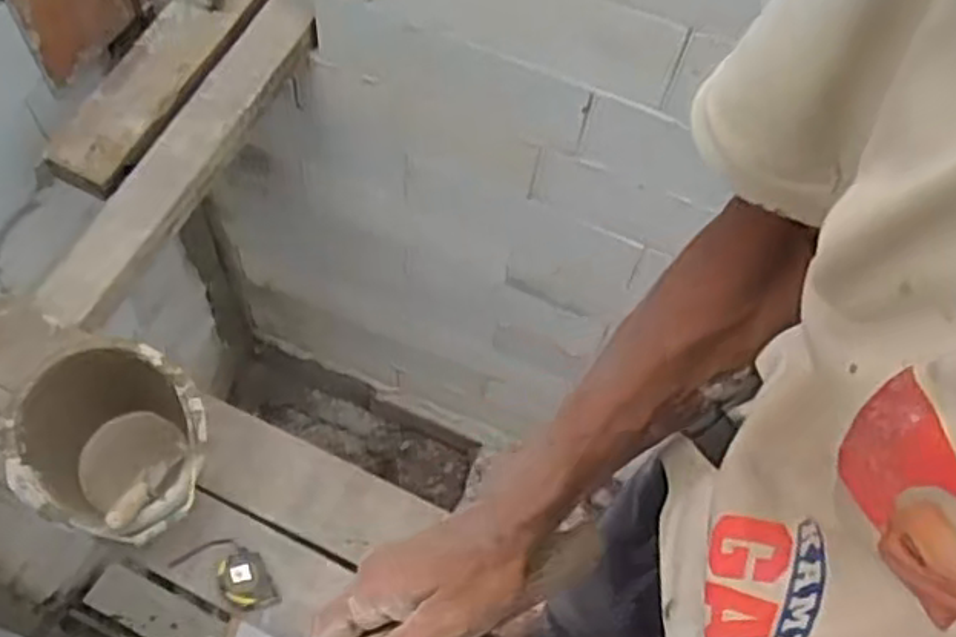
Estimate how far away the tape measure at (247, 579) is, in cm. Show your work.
Endpoints: (235, 547), (262, 609)
Actual size ~ 11.0 cm
Size in pixels = sqrt((262 - 235)**2 + (609 - 547)**2) = 68 px
Focal length ~ 910 px
Depth = focal length * actual size / size in pixels = 910 * 11.0 / 68 = 147.2 cm
